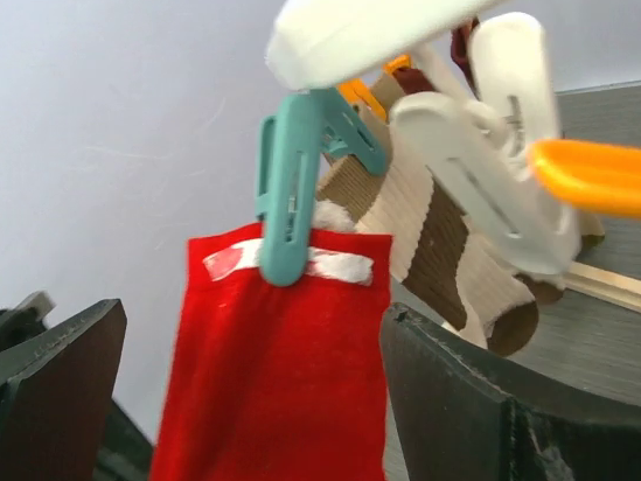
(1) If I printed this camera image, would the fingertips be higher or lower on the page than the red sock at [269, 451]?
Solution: higher
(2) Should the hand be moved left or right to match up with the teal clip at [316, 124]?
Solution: right
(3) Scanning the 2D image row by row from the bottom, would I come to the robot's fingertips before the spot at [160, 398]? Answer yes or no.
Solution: no
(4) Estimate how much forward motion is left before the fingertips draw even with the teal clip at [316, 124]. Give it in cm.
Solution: 4.5 centimetres
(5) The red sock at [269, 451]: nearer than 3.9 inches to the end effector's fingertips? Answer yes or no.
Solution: yes
